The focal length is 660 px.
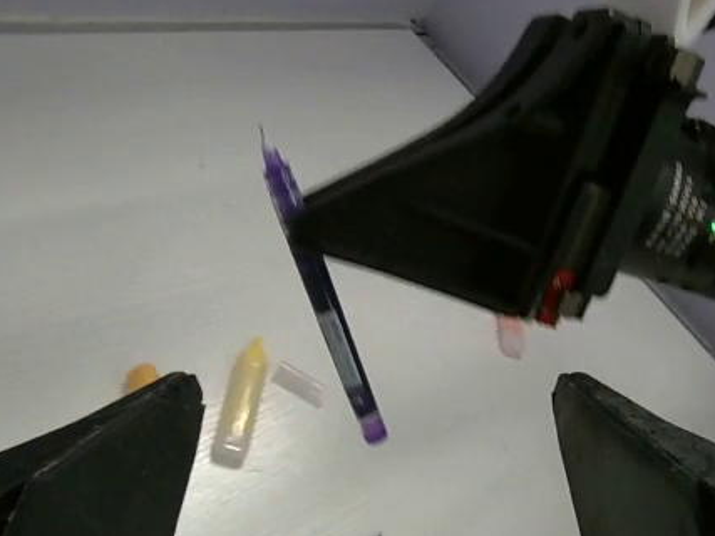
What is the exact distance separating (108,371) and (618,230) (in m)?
0.364

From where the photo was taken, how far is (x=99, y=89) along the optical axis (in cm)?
62.3

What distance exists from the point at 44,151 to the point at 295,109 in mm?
267

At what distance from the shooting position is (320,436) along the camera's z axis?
483 millimetres

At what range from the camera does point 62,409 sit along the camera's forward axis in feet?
1.390

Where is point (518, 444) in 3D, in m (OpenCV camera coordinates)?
(0.140, 0.153, 0.551)

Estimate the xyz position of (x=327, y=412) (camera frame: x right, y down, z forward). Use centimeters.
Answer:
(-2.2, 11.1, 49.7)

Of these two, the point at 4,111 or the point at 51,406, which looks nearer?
the point at 51,406

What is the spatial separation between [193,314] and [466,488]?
252 mm

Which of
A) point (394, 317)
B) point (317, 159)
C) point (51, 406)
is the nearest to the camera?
point (51, 406)

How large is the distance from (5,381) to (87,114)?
0.886 ft

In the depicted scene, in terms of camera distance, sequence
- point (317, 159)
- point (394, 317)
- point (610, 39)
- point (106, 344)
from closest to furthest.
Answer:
point (610, 39) → point (106, 344) → point (394, 317) → point (317, 159)

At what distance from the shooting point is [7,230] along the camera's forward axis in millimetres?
492

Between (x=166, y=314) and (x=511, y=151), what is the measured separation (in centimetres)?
35.6

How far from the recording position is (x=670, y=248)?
0.716 ft

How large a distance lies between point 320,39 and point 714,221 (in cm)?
70.0

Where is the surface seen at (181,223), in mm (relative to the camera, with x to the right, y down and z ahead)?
(-145, -36, 560)

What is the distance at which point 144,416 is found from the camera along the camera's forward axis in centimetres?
11.9

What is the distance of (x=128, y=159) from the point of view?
22.90 inches

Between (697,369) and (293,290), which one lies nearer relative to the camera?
(293,290)

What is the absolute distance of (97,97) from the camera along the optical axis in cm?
61.6

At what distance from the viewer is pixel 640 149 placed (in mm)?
196

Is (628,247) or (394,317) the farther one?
(394,317)
